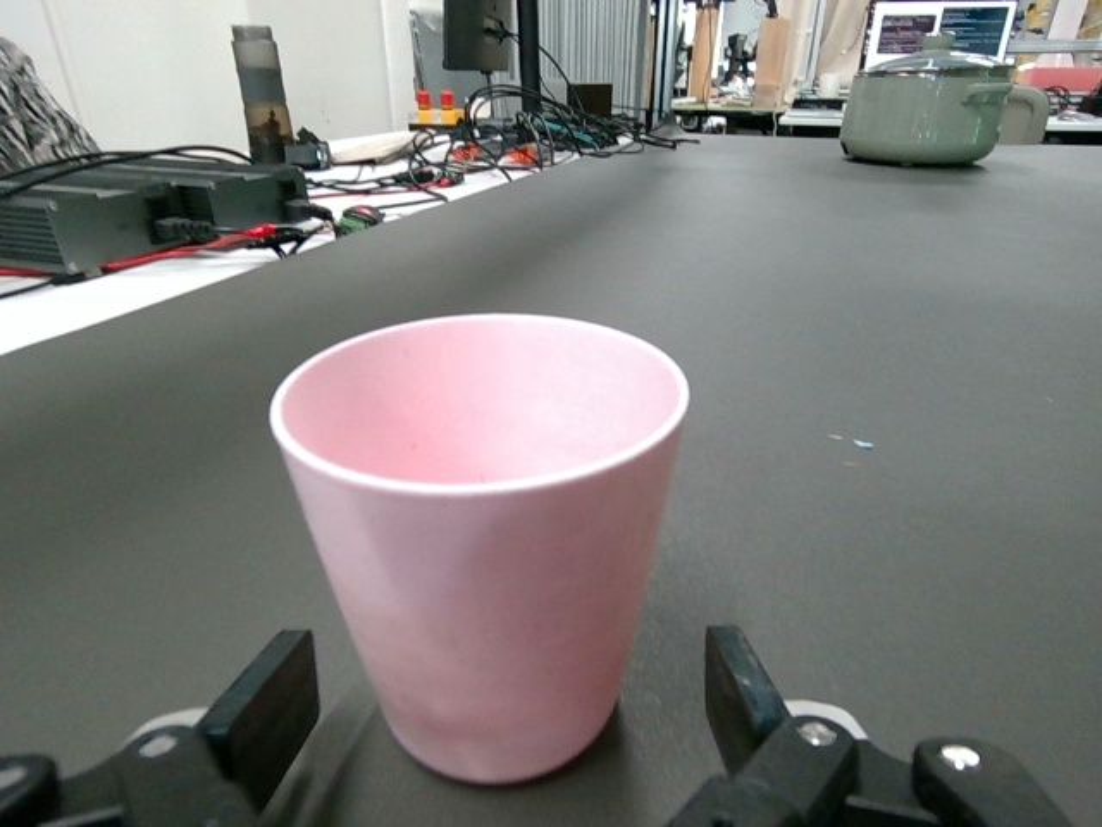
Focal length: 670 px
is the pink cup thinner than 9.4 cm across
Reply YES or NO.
YES
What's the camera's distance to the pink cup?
16.4 cm
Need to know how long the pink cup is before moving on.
9.8 cm
